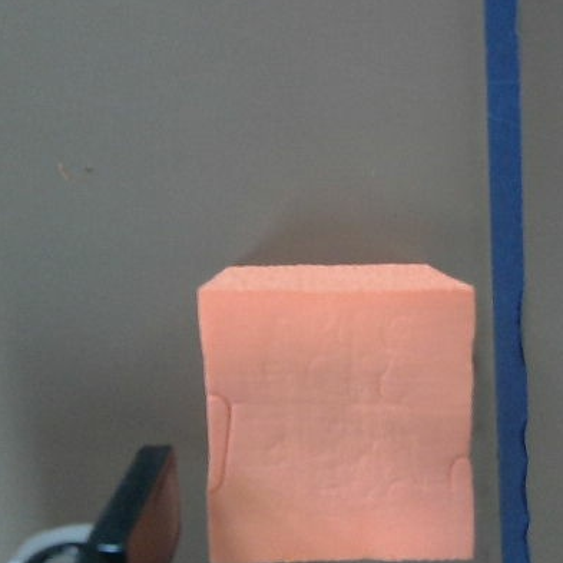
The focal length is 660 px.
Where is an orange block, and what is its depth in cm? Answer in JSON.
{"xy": [340, 364], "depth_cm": 13.3}
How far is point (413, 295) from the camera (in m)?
0.132
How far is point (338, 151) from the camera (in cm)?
17.9
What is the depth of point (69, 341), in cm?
18.1
